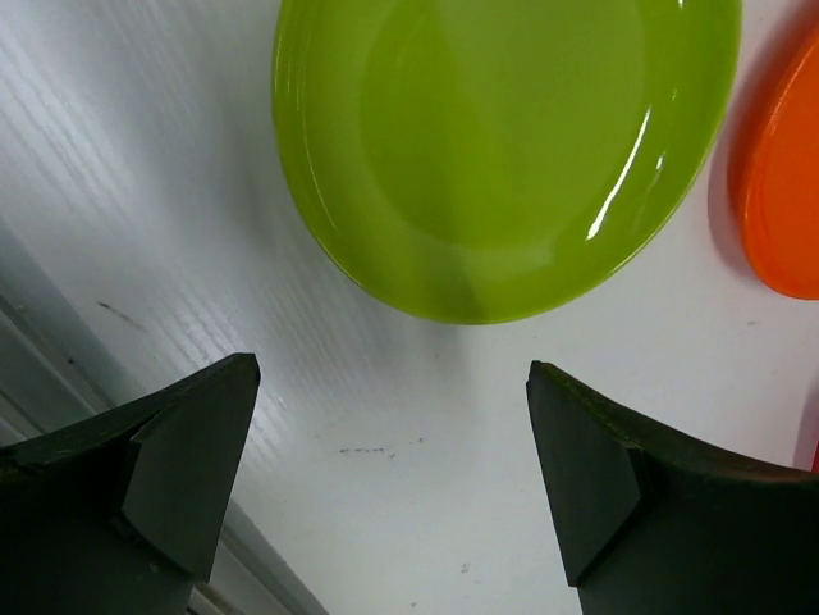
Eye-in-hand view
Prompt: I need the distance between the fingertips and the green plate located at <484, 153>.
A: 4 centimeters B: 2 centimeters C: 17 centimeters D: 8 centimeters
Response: D: 8 centimeters

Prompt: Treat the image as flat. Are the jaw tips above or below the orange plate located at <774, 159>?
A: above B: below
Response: B: below

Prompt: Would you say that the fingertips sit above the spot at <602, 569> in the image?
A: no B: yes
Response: B: yes

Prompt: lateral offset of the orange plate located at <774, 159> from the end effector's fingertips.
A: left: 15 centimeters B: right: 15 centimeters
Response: B: right: 15 centimeters

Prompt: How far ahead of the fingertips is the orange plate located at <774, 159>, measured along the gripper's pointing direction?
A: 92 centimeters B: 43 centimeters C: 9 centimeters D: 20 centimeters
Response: C: 9 centimeters

